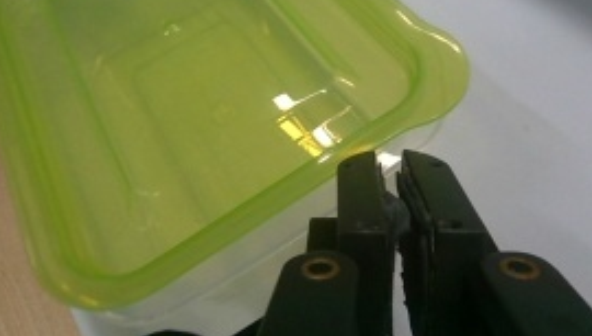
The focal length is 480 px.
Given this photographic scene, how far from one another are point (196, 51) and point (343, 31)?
0.206 ft

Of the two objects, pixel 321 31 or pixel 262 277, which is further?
pixel 321 31

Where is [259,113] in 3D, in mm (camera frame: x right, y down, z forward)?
(-13, -21, 186)

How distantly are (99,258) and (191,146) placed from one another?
0.165ft

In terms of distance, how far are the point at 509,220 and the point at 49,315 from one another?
16.9 cm

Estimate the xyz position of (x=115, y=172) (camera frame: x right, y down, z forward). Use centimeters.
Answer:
(-6.8, 0.2, 18.8)

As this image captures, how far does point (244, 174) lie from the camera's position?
0.576 feet

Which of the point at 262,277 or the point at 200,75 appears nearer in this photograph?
the point at 262,277

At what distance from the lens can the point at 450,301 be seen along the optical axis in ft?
0.239

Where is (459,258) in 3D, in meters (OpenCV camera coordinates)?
(0.025, 0.014, 0.072)

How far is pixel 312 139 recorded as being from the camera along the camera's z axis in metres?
0.176

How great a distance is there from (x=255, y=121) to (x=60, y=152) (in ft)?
0.257

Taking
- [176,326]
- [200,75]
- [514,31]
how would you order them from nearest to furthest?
[176,326] → [514,31] → [200,75]

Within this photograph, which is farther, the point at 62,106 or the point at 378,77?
the point at 62,106

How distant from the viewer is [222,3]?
0.217 m

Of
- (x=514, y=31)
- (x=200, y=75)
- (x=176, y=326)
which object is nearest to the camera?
(x=176, y=326)

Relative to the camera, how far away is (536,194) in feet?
0.486

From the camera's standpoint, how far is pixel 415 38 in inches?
7.07

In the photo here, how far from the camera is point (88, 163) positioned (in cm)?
19.2

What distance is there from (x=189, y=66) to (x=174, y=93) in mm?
14

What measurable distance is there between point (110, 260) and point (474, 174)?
12.8cm

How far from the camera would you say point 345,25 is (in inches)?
7.75

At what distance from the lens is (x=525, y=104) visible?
164 mm
